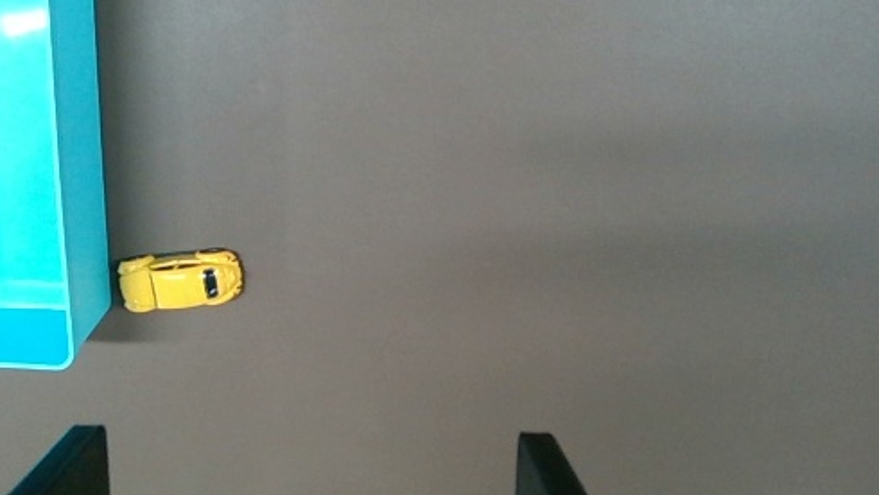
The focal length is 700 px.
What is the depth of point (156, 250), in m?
0.613
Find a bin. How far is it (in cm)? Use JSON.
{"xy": [78, 128], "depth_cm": 53.9}
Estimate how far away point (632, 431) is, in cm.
63.1
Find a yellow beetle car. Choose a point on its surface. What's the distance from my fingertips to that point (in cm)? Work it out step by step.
Where the fingertips would meet: at (313, 471), depth ≈ 16.4 cm
Yellow beetle car: at (182, 280), depth ≈ 58.5 cm
Forward = object depth − fingertip depth = 58.5 − 16.4 = 42.1 cm
Right of the fingertips ≈ -13.7 cm
Down from the fingertips ≈ -0.2 cm
Distance = √(forward² + right² + down²) = √(42.1² + (-13.7)² + (-0.2)²) = 44.3 cm
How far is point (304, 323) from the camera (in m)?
0.622
